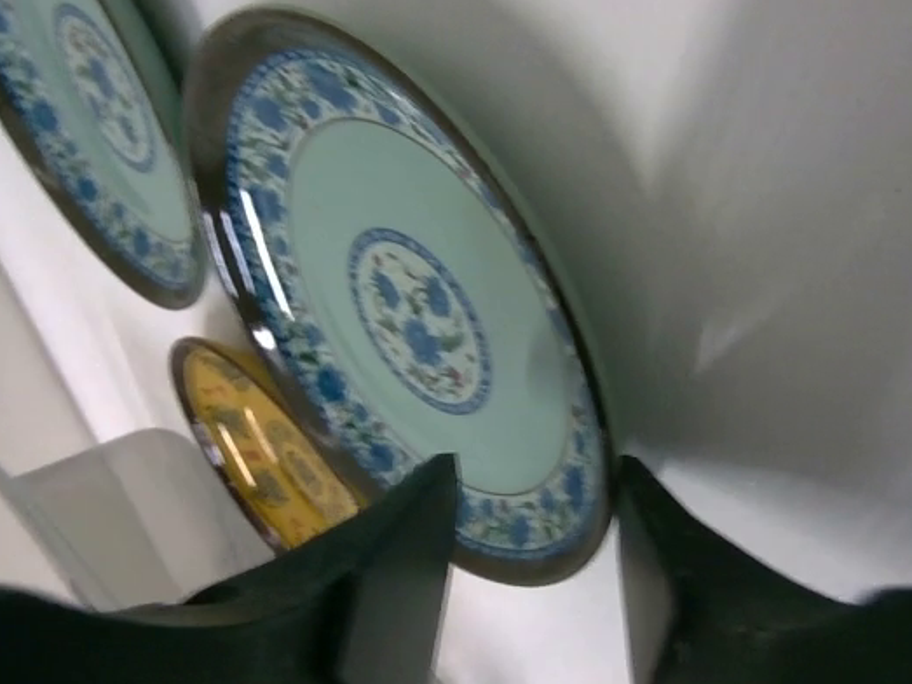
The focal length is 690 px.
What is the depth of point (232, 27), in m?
0.151
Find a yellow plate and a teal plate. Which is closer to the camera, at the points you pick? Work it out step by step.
Yellow plate: pixel (285, 484), depth ~ 32.7 cm
Teal plate: pixel (384, 273), depth ~ 17.1 cm
Comparison: 17.1 < 32.7
Closer to the camera: teal plate
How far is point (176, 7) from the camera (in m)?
0.180
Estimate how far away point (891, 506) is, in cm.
11.9
